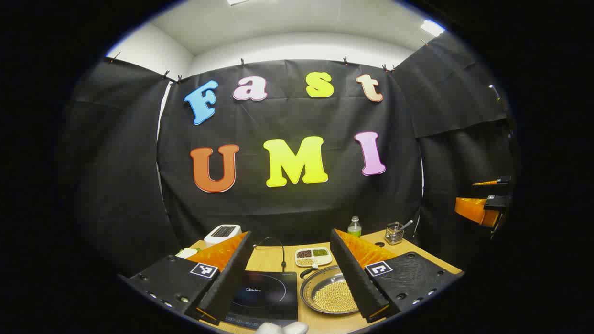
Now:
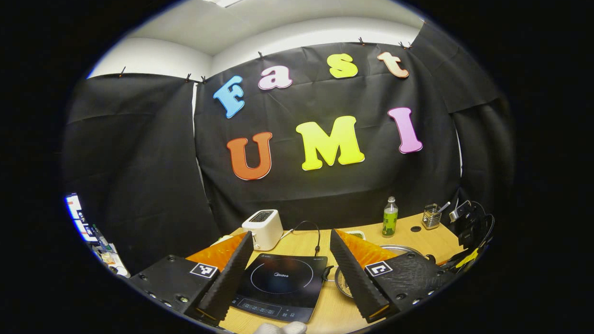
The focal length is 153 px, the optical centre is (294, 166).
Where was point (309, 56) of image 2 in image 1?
[290, 70]
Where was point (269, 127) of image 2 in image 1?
[237, 139]
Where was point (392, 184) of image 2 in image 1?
[354, 204]
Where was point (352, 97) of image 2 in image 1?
[323, 118]
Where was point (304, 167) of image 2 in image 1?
[268, 183]
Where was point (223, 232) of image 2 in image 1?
[182, 244]
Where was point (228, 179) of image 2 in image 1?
[189, 189]
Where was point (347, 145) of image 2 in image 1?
[312, 164]
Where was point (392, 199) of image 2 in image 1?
[355, 218]
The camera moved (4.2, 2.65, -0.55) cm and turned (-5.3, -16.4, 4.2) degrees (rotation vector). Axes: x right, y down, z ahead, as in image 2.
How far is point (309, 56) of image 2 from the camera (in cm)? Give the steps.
Match in image 1: (290, 70)
Lens distortion: too large to triangulate
Depth by eye ≈ 74.3 cm
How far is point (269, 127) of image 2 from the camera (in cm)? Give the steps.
Match in image 1: (237, 139)
Lens distortion: too large to triangulate
Depth by eye ≈ 82.8 cm
